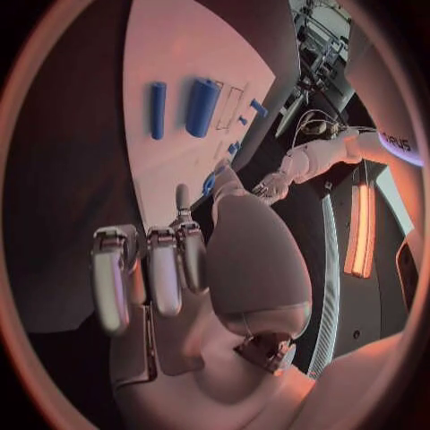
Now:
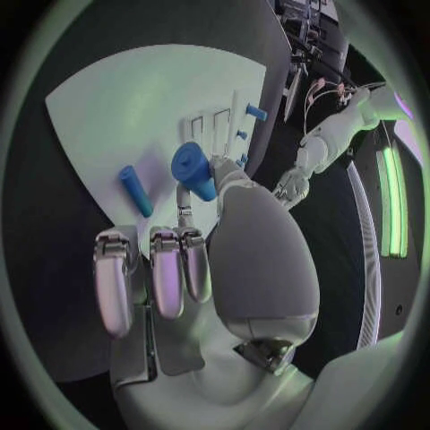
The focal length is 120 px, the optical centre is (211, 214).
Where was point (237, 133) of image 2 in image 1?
[240, 117]
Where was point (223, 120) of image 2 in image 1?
[234, 97]
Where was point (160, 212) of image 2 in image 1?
[163, 148]
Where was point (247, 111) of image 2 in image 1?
[252, 104]
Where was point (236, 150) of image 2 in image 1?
[234, 131]
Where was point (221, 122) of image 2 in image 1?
[233, 97]
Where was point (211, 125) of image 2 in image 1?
[227, 95]
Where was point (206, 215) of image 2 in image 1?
[193, 181]
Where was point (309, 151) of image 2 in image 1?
[293, 161]
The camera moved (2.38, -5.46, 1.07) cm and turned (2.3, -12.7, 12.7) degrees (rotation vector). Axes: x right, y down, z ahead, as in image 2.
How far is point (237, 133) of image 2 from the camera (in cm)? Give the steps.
Same point in image 1: (240, 117)
Lens distortion: too large to triangulate
Depth ≈ 22.9 cm
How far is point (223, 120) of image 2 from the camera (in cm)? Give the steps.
Same point in image 1: (234, 97)
Lens distortion: too large to triangulate
Depth ≈ 15.3 cm
